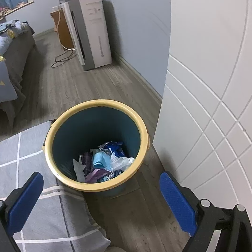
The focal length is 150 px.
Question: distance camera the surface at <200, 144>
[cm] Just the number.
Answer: 29.5

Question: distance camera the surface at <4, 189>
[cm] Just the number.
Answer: 27.6

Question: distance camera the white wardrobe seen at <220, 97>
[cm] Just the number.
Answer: 20.3

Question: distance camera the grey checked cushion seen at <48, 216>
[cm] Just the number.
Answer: 24.5

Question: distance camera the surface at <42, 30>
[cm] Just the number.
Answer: 223.2

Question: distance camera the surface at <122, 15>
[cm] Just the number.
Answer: 67.6

